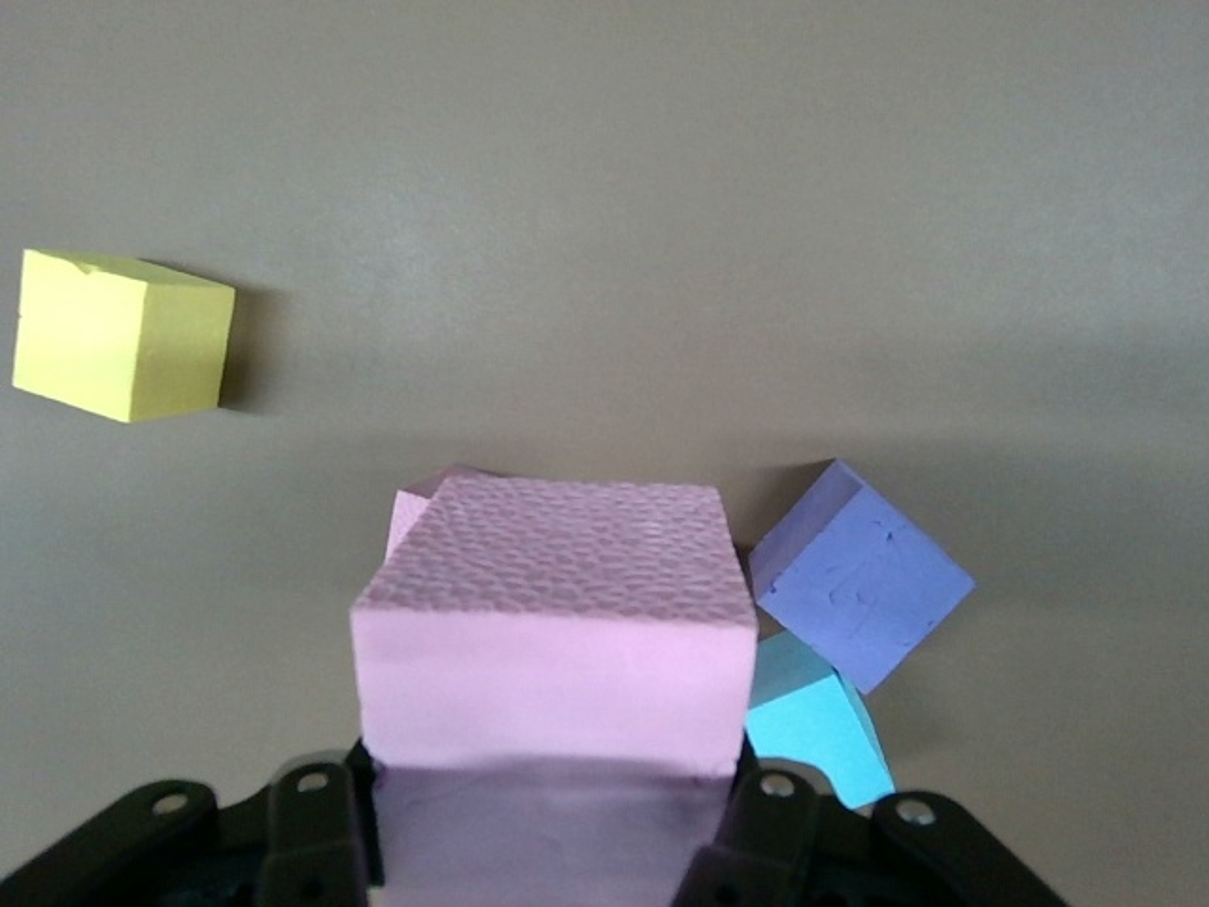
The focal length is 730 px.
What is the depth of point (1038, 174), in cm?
29.5
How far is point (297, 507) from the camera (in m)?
0.379
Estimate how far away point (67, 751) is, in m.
0.435
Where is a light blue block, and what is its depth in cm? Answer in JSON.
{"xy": [807, 717], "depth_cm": 29.6}
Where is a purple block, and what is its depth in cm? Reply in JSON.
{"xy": [845, 571], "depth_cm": 28.1}
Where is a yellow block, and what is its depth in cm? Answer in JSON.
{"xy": [119, 335], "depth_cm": 31.0}
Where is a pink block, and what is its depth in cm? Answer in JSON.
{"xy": [543, 618], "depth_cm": 10.4}
